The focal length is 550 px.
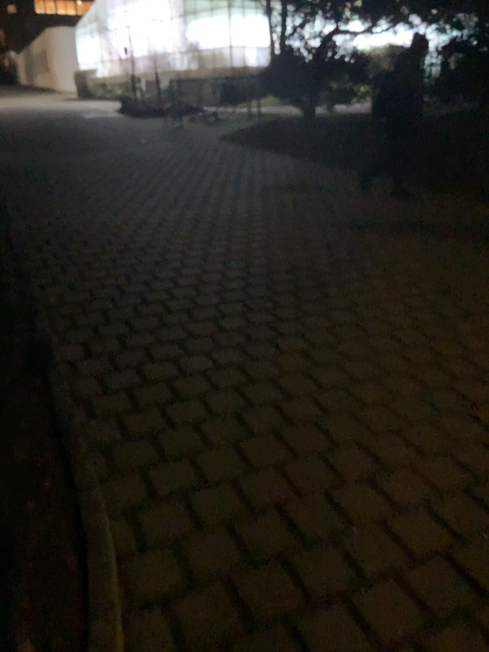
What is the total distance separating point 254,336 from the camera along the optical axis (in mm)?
3262

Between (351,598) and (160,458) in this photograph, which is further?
(160,458)

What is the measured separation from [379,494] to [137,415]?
110 centimetres

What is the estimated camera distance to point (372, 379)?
9.33 feet

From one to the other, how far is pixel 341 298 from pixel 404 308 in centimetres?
43

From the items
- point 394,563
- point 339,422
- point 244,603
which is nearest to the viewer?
point 244,603

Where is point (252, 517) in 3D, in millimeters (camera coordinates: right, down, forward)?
(31, 701, 1956)

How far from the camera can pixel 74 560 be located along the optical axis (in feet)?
5.59

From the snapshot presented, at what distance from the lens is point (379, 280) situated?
416 centimetres

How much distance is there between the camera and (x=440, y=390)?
2762 millimetres

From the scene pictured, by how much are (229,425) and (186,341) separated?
0.85 m

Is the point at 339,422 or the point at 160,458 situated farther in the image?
the point at 339,422

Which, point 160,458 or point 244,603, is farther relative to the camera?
point 160,458

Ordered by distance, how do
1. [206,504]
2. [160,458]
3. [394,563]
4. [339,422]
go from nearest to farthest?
[394,563] → [206,504] → [160,458] → [339,422]

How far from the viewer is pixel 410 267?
175 inches

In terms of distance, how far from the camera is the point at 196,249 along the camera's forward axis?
4.77 metres

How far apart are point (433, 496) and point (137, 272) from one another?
2822 mm

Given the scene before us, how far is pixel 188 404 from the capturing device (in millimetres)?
2602

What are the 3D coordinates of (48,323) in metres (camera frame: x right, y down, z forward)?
(-1.18, 0.03, 3.34)

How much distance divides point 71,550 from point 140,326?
176 cm

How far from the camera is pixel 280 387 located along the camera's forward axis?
2.76 m

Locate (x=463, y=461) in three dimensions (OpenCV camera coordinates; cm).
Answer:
(90, 58, 226)

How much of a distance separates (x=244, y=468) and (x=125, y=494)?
0.47m
